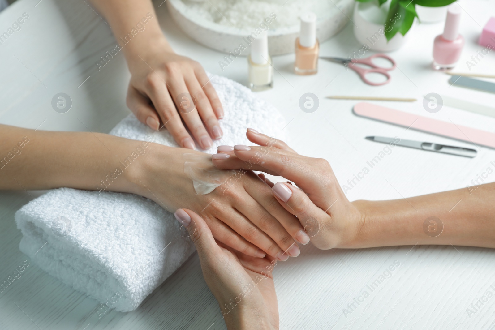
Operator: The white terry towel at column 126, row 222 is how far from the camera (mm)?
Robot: 542mm
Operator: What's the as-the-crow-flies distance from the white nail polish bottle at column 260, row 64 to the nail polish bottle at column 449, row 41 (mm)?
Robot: 221mm
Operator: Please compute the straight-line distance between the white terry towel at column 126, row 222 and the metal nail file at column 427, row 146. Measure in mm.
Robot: 327mm
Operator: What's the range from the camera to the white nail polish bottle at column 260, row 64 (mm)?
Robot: 685mm
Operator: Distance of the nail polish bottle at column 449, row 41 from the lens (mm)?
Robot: 692mm
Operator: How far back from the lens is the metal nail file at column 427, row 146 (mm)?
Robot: 641mm
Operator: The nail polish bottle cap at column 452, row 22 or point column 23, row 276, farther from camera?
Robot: The nail polish bottle cap at column 452, row 22
